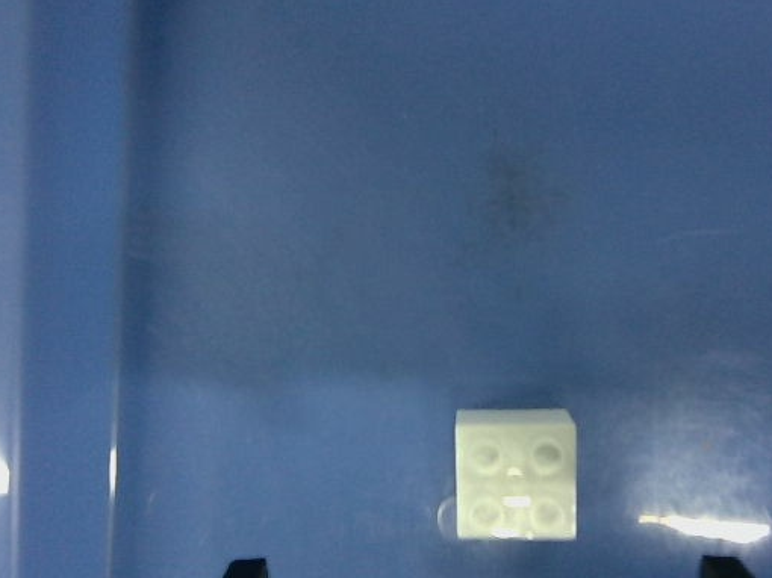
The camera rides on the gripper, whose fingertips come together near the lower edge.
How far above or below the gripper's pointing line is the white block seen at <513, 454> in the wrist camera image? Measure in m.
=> up: 0.019 m
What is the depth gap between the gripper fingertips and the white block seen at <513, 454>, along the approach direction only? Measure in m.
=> roughly 0.021 m
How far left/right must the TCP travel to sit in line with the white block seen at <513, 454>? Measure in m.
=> right: 0.008 m
